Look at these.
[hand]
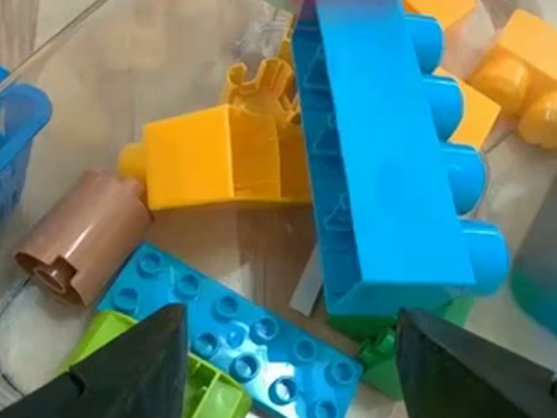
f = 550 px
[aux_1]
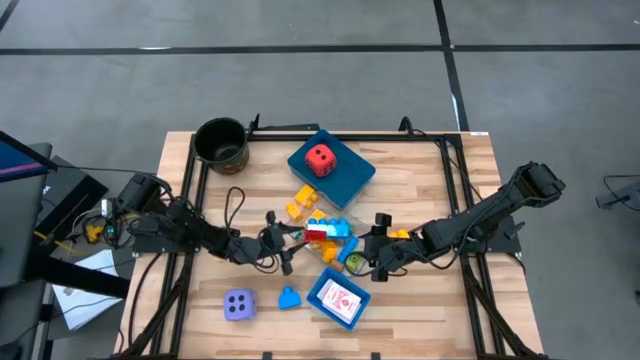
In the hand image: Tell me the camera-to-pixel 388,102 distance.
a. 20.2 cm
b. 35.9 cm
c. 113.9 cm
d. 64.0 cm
a. 20.2 cm
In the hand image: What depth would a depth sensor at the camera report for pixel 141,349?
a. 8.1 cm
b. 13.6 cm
a. 8.1 cm
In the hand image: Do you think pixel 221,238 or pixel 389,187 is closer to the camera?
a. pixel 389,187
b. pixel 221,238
a. pixel 389,187
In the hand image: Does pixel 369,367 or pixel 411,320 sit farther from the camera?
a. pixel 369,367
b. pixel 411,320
a. pixel 369,367
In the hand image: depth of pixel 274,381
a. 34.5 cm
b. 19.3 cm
b. 19.3 cm
